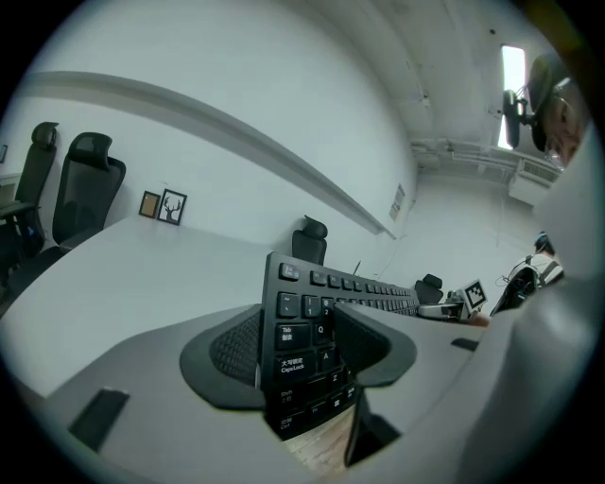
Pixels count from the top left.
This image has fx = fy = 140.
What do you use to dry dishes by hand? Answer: A dish towel
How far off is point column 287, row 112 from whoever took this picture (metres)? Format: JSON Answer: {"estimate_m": 0.63}
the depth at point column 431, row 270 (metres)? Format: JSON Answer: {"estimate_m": 1.82}
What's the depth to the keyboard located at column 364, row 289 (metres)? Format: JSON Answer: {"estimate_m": 0.13}
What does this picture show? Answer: A fisheye view from a gripper holding a black keyboard upright in a white room with office chairs and a long white table.
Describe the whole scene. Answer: A gripper with dark, textured fingers holds a black keyboard in a bright, white-walled room. Behind it are a white table, several black office chairs and two small framed pictures near the wall. A person wearing a cap and glasses is partly visible at the upper right.
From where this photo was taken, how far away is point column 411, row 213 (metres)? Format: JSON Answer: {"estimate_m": 2.28}
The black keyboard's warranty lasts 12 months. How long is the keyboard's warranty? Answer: 12 months
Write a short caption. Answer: Gripper holding a black keyboard
